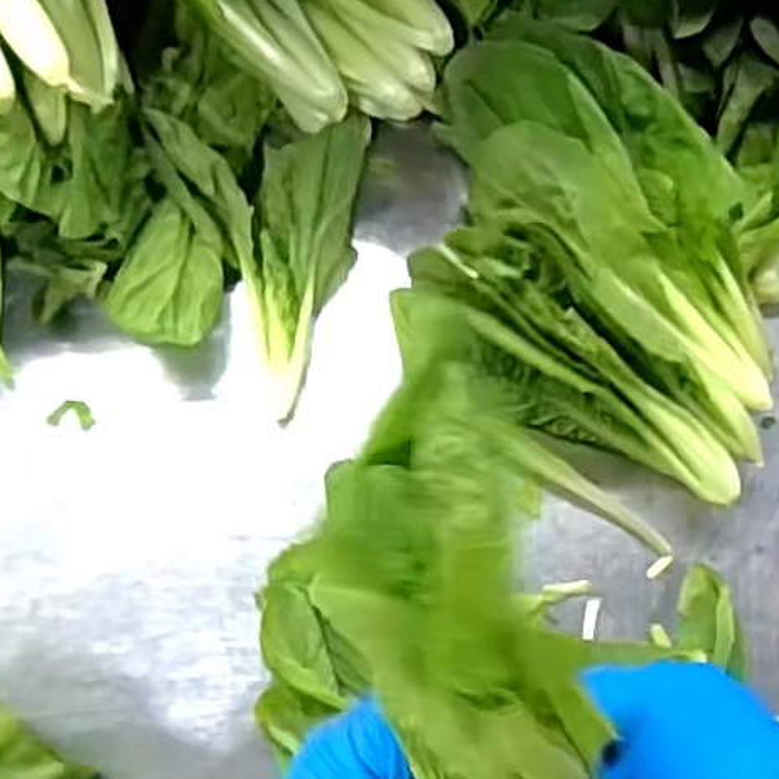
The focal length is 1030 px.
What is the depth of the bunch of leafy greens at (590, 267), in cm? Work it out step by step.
Endpoints: (446, 71), (762, 456)
Actual size ≈ 23.0 cm
Size in the image = √((762 − 446)² + (456 − 71)²) = 498 px
Distance from the camera = focal length × actual size ÷ size in the image = 1030 × 23.0 ÷ 498 = 47.6 cm
